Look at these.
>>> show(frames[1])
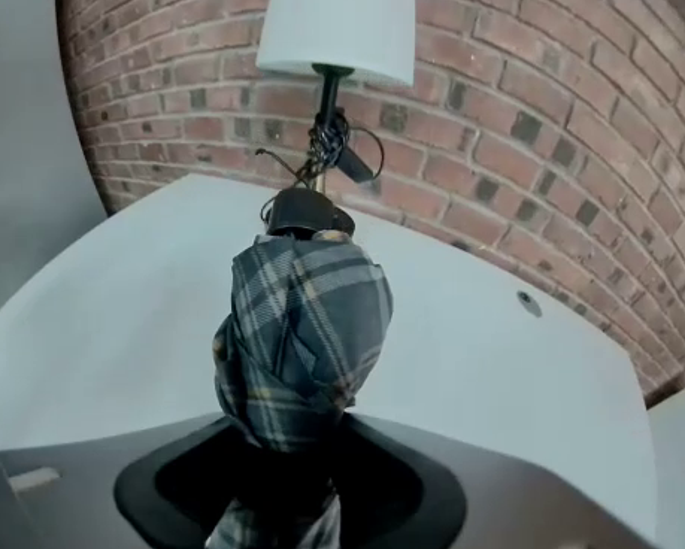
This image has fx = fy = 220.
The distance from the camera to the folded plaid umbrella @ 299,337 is 7.6cm.
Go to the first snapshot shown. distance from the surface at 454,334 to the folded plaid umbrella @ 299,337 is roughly 23.8cm
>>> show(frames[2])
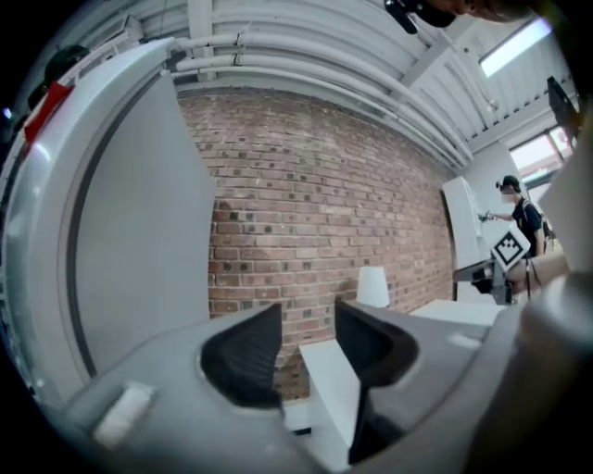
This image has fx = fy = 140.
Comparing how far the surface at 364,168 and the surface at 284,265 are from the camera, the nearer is the surface at 284,265.
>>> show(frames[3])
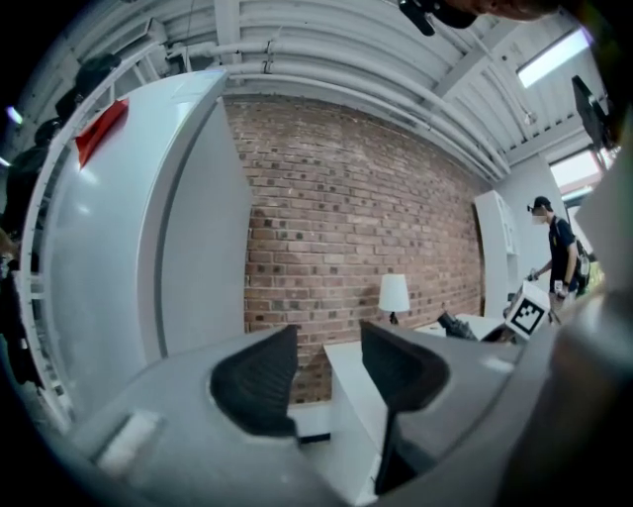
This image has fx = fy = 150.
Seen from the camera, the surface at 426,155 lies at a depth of 111.5cm.
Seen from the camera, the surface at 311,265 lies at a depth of 73.1cm.
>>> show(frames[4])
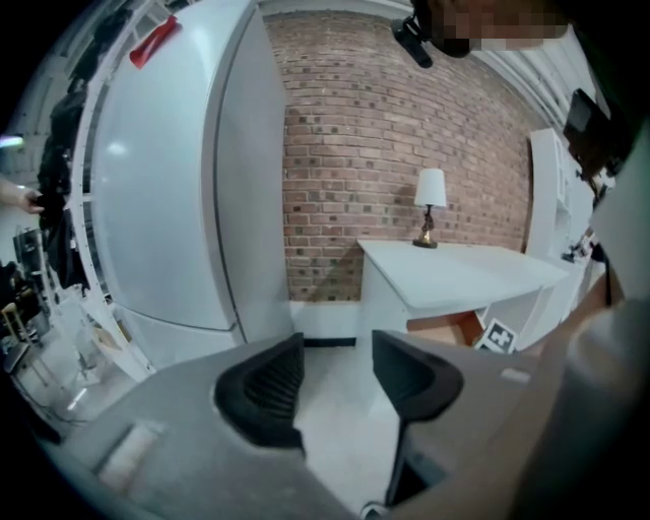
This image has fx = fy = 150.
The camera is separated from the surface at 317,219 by 76.1cm.
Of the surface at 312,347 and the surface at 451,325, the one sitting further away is the surface at 312,347.
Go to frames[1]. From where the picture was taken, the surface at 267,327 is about 7.6cm away.
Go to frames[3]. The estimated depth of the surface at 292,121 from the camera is 82.2cm.
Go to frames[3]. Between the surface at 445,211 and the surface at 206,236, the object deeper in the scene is the surface at 445,211.
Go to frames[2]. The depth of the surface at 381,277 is 56.0cm.
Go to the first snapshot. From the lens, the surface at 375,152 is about 35.1cm away.
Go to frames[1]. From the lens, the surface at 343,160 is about 26.0cm away.
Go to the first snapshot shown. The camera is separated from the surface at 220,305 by 20.9cm.
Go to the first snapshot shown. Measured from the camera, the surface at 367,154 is 35.6cm away.
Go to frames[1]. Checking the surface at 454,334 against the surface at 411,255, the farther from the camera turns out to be the surface at 411,255.
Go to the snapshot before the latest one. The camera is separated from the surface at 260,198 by 71.4cm.
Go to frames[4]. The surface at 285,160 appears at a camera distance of 66.6cm.
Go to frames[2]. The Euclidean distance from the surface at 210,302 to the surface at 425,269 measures 143.4cm.
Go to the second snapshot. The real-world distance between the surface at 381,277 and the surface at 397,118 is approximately 152.9cm.
